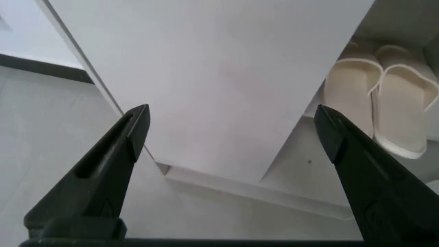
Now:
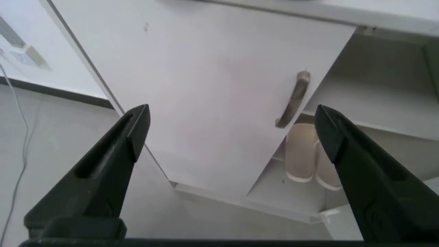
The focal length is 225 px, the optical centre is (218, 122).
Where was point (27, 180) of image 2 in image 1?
out of view
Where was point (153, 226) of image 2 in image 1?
[137, 225]
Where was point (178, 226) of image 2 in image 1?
[170, 224]
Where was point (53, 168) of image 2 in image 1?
[15, 154]
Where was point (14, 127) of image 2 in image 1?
out of view
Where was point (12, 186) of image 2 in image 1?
out of view
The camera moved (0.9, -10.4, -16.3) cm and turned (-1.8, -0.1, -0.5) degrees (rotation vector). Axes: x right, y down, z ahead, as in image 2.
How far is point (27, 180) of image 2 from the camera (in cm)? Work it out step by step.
Match in image 1: out of view, so can't triangulate
Depth by eye ≈ 82.7 cm
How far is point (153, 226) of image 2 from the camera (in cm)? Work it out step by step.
Match in image 1: (137, 225)
Lens distortion: small
Without the rotation = (137, 225) rotated by (1.8, 0.1, 0.5) degrees = (138, 216)
Disparity in x = 138 − 153 = -15 px
Pixels from centre = 138 − 218 = -80 px
Depth = (focal length × move right − pixels from centre × move ahead) ÷ disparity = (225 × 0.9 − (-80) × (-16.3)) ÷ (-15) = (202.5 − 1304) ÷ (-15) = -1101.5 ÷ (-15) = 73.4 cm
